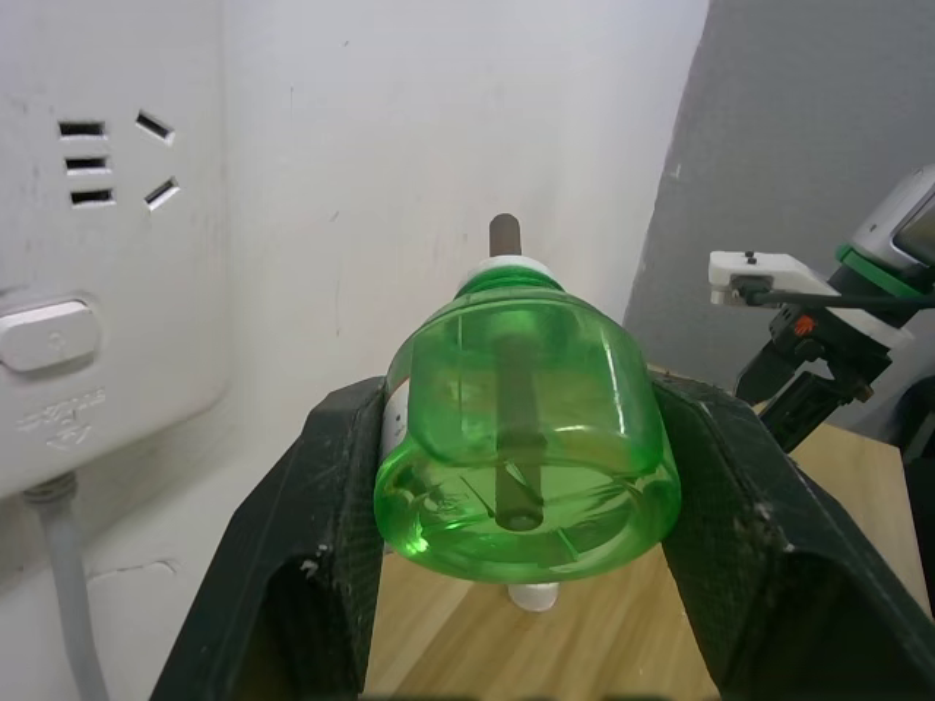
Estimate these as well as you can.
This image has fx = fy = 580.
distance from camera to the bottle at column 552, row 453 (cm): 6.9
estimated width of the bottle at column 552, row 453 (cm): 4.6
